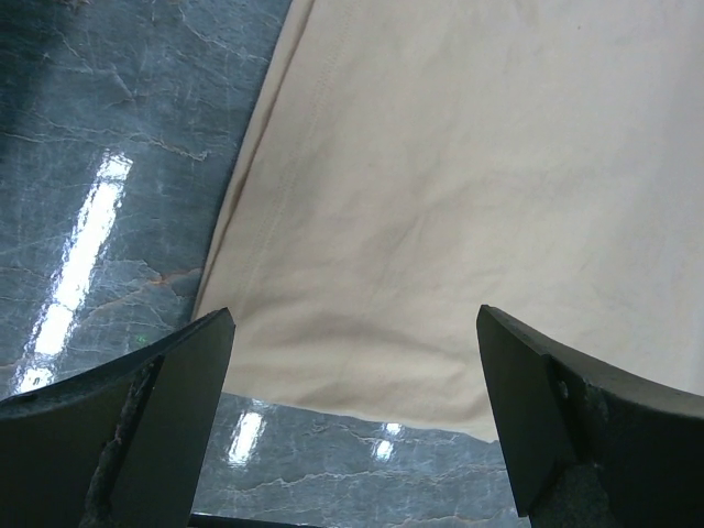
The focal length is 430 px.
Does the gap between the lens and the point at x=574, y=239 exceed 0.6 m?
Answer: No.
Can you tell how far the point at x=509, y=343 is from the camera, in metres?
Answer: Approx. 0.118 m.
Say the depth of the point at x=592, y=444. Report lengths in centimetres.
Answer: Approx. 7.7 cm.
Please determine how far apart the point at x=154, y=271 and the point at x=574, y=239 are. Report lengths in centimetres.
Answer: Approx. 28.3 cm.
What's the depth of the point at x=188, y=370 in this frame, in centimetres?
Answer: Approx. 11.1 cm.
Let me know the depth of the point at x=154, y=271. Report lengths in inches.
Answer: Approx. 8.5 in.
